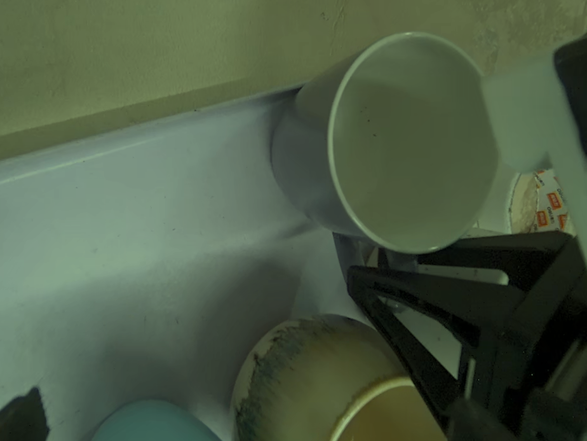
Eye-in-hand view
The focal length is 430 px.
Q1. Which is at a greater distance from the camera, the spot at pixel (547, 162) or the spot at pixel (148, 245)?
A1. the spot at pixel (148, 245)

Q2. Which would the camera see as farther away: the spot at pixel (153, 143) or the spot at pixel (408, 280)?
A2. the spot at pixel (153, 143)

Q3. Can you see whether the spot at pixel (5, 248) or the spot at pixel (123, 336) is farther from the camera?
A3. the spot at pixel (123, 336)

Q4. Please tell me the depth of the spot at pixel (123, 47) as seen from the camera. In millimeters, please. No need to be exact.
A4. approximately 200 millimetres

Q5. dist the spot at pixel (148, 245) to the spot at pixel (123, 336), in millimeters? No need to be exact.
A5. approximately 46 millimetres

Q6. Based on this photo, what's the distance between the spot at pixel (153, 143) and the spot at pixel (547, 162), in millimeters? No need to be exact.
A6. approximately 168 millimetres

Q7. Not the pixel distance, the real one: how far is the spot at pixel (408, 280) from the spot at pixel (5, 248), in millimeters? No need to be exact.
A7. approximately 178 millimetres

